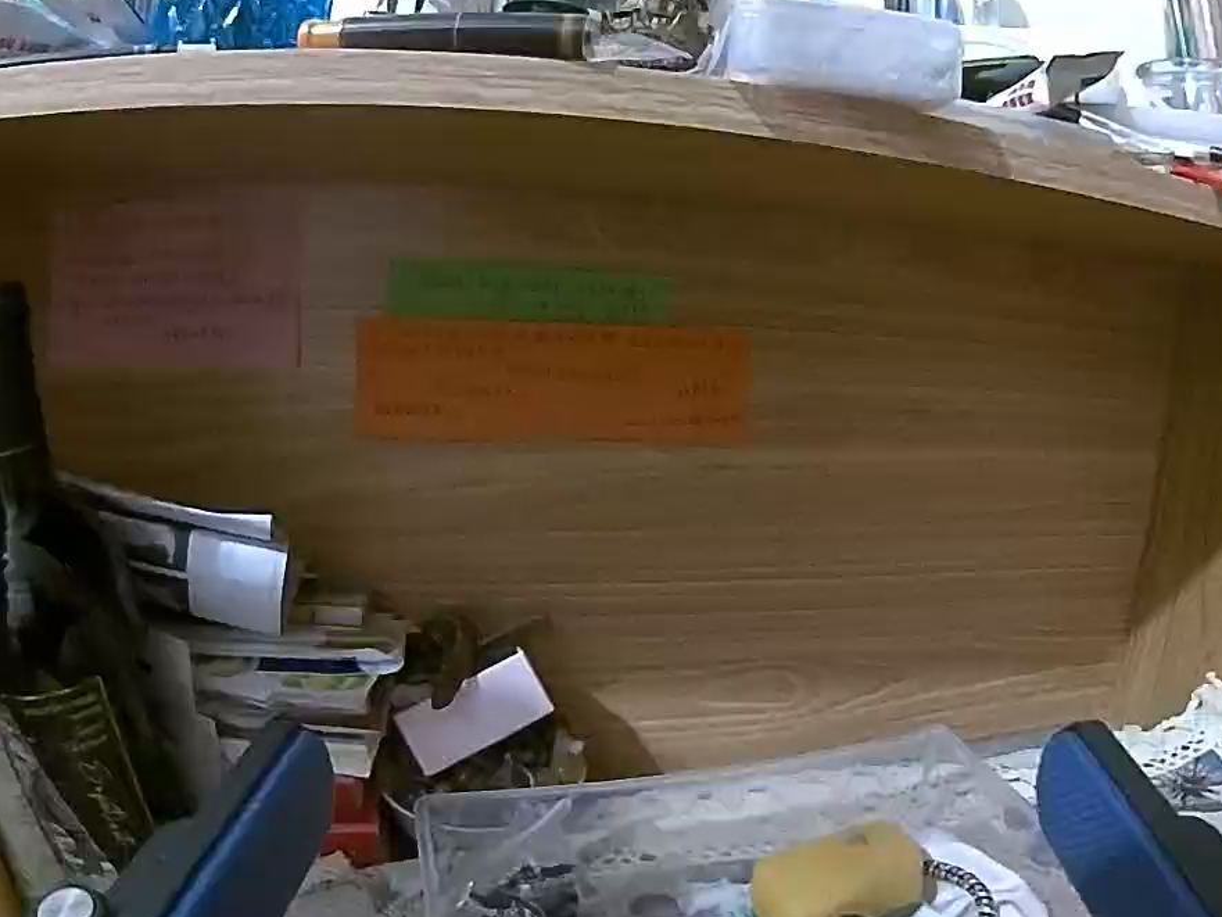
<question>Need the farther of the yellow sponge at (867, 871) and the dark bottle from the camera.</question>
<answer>the yellow sponge</answer>
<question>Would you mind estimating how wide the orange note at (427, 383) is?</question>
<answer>0.060 meters</answer>
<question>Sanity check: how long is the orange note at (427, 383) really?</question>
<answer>0.208 meters</answer>
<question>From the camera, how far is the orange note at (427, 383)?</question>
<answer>0.418 meters</answer>
